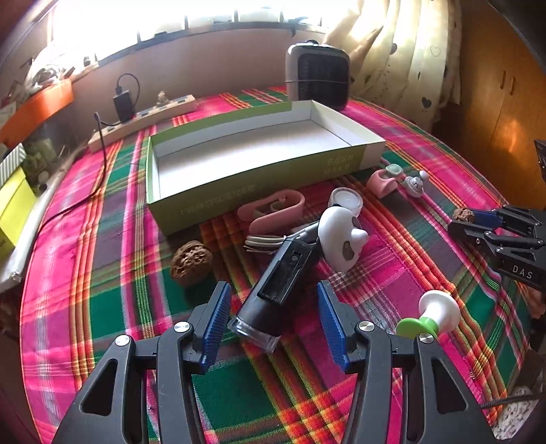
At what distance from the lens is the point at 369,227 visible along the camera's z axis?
0.162 meters

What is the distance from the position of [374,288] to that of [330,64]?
1.143ft

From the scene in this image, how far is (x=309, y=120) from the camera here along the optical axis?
0.297 m

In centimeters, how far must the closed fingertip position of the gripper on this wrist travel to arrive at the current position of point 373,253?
8.0

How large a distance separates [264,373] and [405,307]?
0.329 ft

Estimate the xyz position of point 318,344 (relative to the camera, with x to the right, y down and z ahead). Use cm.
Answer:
(2.6, 6.4, 10.7)

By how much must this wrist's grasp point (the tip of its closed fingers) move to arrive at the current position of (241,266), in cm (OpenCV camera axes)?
(-2.1, -1.1, 1.0)

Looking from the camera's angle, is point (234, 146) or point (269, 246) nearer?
point (269, 246)

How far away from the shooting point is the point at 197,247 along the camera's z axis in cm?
12.5

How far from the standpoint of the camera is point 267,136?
0.849 ft

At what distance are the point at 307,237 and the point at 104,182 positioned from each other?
0.274 meters

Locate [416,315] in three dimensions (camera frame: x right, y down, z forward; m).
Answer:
(0.099, 0.057, 0.112)

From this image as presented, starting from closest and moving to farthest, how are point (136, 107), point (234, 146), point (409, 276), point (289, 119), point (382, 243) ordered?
point (409, 276) → point (382, 243) → point (234, 146) → point (289, 119) → point (136, 107)

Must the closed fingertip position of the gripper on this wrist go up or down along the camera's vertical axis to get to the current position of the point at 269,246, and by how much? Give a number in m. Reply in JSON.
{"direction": "up", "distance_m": 0.025}

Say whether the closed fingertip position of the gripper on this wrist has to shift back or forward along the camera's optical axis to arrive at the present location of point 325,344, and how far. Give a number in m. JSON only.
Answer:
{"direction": "back", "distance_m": 0.024}

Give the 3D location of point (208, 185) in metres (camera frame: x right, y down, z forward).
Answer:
(-0.045, -0.033, 0.142)

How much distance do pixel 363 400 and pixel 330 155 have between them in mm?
178

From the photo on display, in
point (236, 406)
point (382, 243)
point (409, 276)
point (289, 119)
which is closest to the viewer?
point (236, 406)

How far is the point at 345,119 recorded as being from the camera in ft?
0.769

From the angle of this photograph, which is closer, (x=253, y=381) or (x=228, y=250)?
(x=253, y=381)

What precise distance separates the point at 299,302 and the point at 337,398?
65 mm

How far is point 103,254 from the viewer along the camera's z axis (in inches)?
5.66

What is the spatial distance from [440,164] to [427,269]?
230 millimetres

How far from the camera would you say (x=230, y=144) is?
24.5 centimetres

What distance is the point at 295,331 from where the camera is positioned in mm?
112

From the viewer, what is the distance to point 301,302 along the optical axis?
124 mm

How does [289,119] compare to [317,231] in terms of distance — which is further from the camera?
[289,119]
